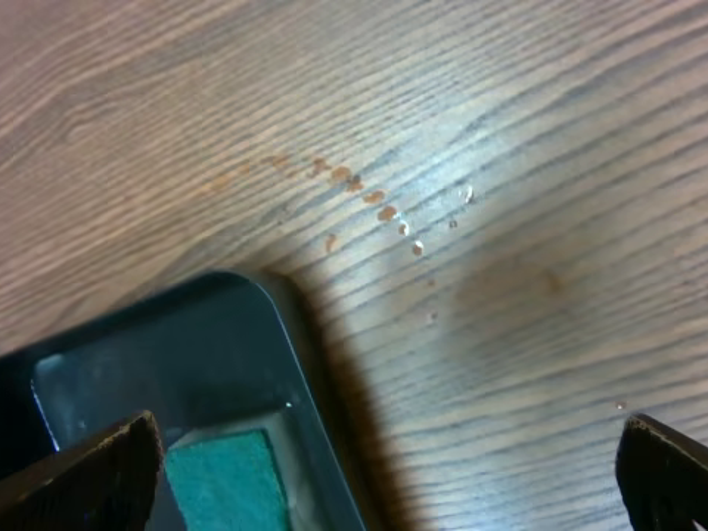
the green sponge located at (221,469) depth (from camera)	22cm
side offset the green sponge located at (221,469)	8cm left
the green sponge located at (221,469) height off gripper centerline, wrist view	11cm down
